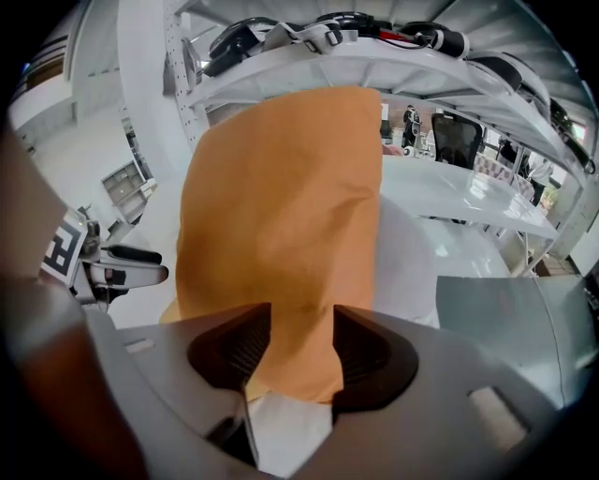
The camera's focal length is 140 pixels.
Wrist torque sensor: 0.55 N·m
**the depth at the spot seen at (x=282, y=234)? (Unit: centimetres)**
13.8

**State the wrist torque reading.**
0.55 N·m

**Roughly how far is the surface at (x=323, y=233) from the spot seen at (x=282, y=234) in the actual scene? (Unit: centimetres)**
4.1

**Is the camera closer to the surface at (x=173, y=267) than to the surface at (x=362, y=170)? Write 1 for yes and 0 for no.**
0

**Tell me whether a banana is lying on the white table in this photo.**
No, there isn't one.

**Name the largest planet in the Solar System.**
Jupiter

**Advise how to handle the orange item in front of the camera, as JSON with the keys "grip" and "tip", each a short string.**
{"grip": "gentle", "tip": "Pinch it by an edge and avoid creasing or tearing it."}

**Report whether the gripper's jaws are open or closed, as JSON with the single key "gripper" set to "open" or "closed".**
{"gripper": "open"}

